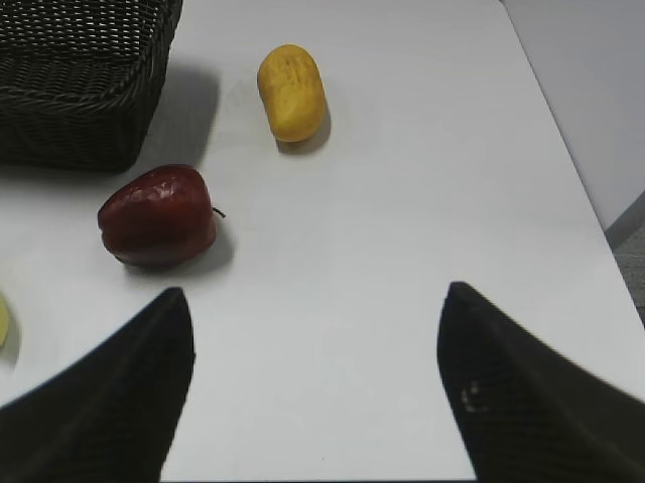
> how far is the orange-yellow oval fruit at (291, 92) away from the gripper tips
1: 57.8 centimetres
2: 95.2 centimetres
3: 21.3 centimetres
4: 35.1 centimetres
4
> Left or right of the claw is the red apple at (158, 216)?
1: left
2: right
1
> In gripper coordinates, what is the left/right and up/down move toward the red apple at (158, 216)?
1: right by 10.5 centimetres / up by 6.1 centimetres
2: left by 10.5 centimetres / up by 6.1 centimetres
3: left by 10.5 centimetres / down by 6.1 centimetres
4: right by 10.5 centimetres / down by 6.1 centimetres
3
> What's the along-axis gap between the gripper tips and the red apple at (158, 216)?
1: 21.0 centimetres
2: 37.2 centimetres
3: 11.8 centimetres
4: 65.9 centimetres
1
